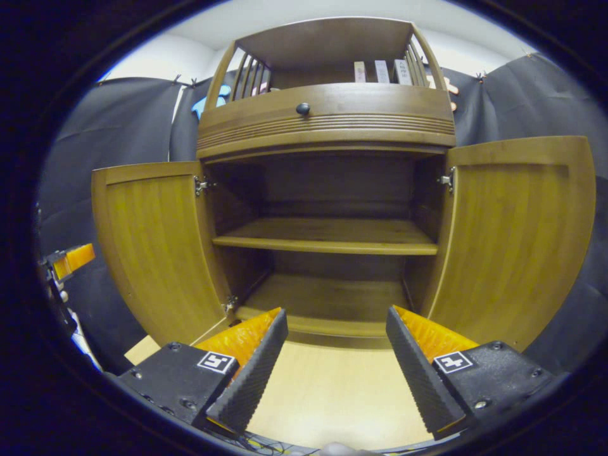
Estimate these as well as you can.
In terms of depth, which comes first from the camera: point (220, 204) or point (181, 152)?
point (220, 204)
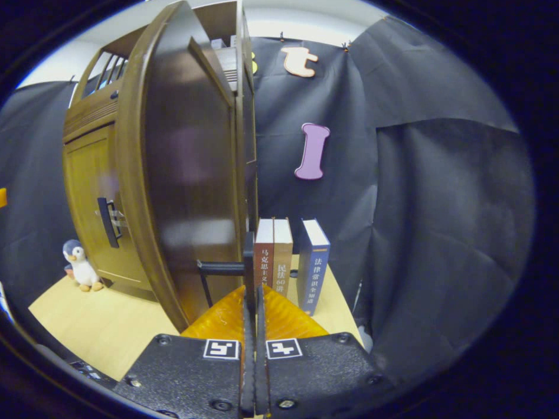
In terms of depth, which comes first from the camera: point (153, 151) or point (310, 176)?
point (153, 151)
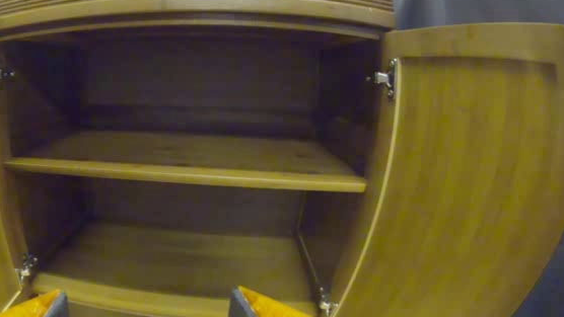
In terms of depth, which comes first from the camera: point (106, 105) or point (49, 63)?
point (49, 63)
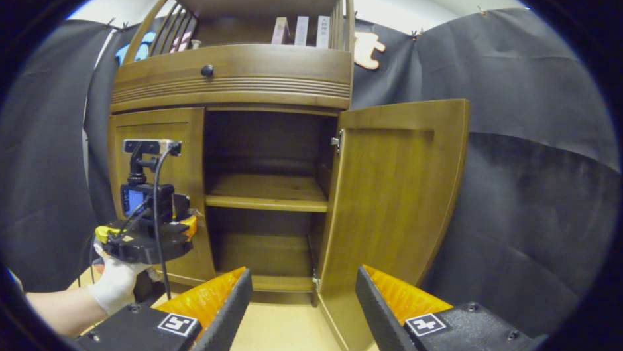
In terms of depth, which comes first from the camera: point (392, 174) or point (217, 119)?
point (392, 174)
